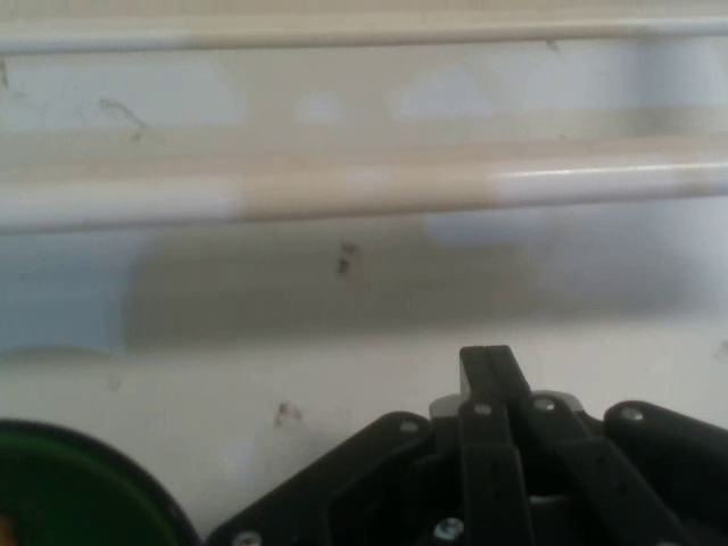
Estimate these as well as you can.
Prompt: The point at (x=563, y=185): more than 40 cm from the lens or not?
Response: no

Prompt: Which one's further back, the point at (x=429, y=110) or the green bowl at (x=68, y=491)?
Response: the point at (x=429, y=110)

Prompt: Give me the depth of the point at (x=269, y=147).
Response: 33.4 cm

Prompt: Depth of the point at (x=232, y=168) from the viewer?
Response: 19.0 cm

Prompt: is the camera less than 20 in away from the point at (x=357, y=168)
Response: yes

